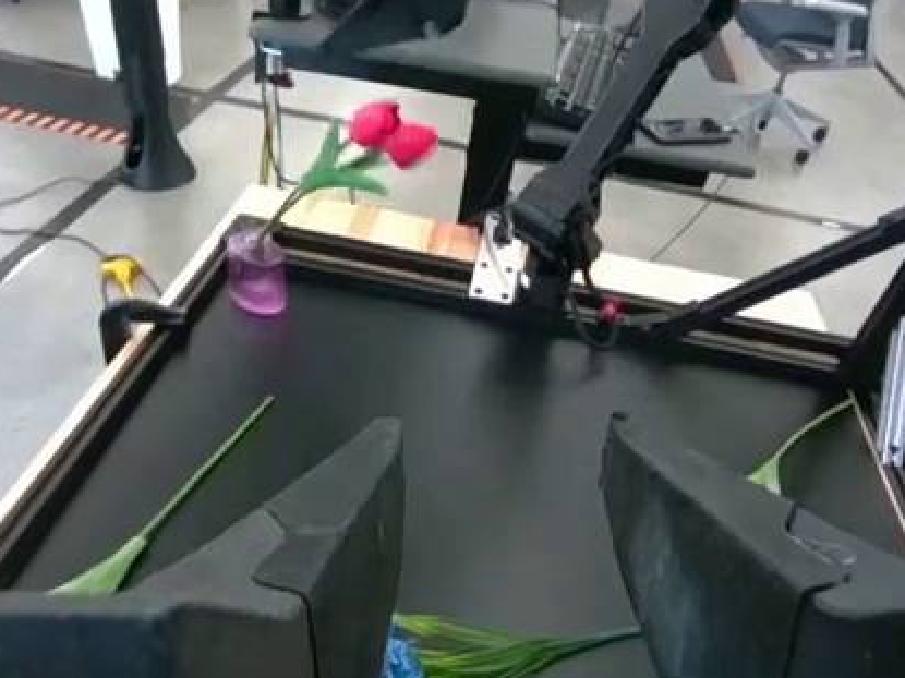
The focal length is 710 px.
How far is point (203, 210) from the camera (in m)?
2.408
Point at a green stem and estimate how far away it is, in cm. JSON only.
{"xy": [203, 471], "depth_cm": 59.2}
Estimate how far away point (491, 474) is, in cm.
63.2
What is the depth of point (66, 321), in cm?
191.4
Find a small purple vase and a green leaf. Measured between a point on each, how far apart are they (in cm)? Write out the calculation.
Small purple vase: at (251, 253), depth ≈ 73.2 cm
Green leaf: at (101, 578), depth ≈ 49.7 cm
Difference across the image ≈ 25.7 cm
Depth difference = 73.2 - 49.7 = 23.5 cm
Total distance = √(difference across the image² + depth difference²) = √(25.7² + 23.5²) = 34.8 cm
